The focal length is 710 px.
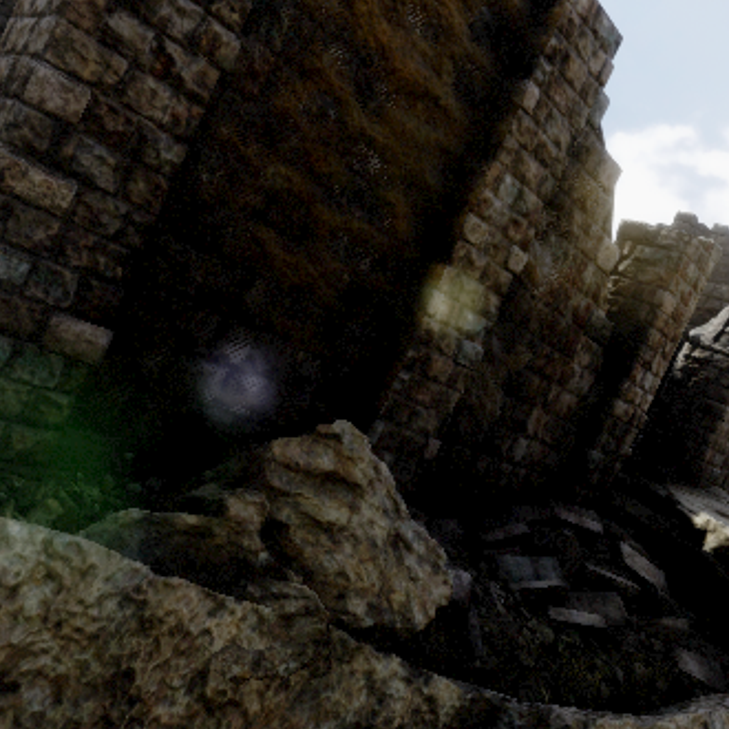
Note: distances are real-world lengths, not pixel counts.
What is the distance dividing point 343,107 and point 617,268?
7.46 metres

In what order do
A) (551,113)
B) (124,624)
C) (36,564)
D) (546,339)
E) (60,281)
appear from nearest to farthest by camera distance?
(36,564) < (124,624) < (60,281) < (551,113) < (546,339)

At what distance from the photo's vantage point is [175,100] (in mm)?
5654

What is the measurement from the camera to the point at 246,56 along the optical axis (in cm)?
619

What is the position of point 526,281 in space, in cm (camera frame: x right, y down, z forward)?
(228, -117, 986)

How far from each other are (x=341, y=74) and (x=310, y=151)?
0.81 metres

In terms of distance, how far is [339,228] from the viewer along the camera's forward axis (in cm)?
740

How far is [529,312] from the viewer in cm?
1013

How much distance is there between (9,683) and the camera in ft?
13.1

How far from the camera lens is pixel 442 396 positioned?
29.4 feet

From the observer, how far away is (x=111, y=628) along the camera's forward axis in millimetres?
4382

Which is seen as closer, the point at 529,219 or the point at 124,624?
the point at 124,624

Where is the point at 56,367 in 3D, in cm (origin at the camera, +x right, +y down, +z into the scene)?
(-251, 2, 577)

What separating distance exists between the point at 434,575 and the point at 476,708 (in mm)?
1086

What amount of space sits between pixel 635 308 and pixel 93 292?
31.1ft

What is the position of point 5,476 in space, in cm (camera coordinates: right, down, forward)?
(-290, 89, 575)

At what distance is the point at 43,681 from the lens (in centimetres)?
412

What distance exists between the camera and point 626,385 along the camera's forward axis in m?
12.1

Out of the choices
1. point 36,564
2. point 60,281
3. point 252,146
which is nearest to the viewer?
point 36,564

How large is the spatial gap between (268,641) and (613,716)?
309 centimetres

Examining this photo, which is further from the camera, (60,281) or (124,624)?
(60,281)

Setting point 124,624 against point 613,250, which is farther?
point 613,250

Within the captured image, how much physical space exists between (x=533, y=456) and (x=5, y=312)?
8448mm
